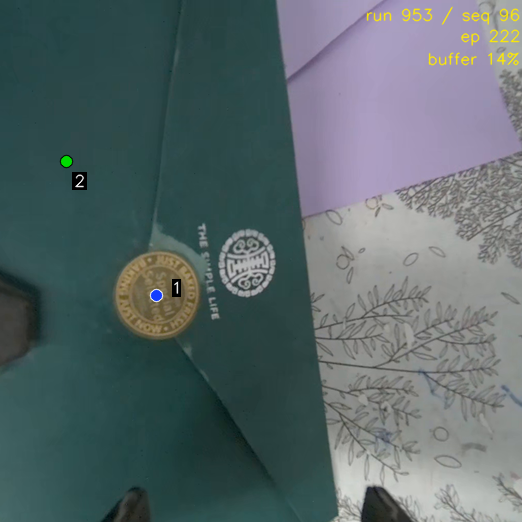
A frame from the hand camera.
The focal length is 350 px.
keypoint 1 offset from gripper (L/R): left by 0.030 metres
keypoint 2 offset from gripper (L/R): left by 0.049 metres
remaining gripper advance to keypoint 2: 0.032 metres
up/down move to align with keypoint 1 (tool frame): up by 0.046 metres
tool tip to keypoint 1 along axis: 0.030 metres
